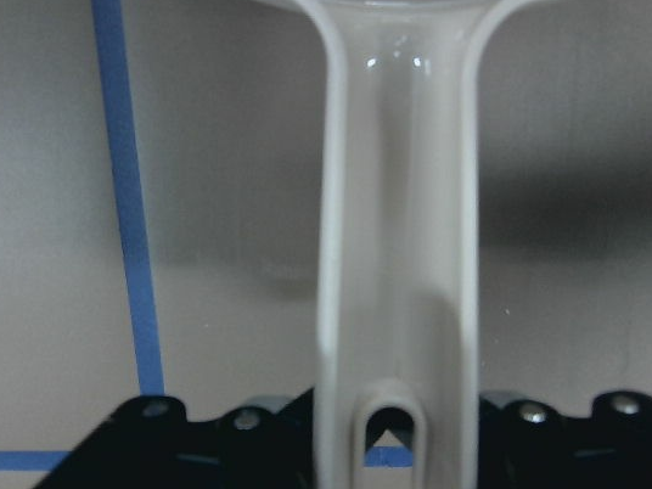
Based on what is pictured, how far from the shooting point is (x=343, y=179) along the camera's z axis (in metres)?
0.158

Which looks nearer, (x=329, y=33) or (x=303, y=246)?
(x=329, y=33)

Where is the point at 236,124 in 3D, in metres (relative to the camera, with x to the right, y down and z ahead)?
(-0.031, -0.042, 0.198)

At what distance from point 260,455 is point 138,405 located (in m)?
0.028

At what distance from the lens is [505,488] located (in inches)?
4.03

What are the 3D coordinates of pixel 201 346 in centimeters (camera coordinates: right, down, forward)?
(-4.8, 3.9, 22.2)

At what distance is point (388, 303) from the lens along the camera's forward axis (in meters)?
0.160

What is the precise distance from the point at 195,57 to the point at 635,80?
151 millimetres

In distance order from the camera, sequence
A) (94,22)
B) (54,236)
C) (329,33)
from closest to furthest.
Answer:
(329,33), (94,22), (54,236)

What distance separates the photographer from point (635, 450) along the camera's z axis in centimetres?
9.9

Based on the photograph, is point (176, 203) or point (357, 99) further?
point (176, 203)

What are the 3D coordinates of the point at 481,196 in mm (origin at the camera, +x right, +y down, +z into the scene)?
(56, -17, 204)

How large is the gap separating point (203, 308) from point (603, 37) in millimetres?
172

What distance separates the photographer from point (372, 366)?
14.6 centimetres

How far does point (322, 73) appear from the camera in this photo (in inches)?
7.60

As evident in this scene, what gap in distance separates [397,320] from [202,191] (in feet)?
0.292

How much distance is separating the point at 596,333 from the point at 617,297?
1.6 cm

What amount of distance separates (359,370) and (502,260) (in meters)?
0.092

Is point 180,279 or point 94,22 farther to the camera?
point 180,279

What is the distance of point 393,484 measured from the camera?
0.238m

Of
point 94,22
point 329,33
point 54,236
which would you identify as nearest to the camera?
point 329,33

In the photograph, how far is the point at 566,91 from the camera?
19.2 cm

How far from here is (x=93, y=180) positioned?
0.205 m
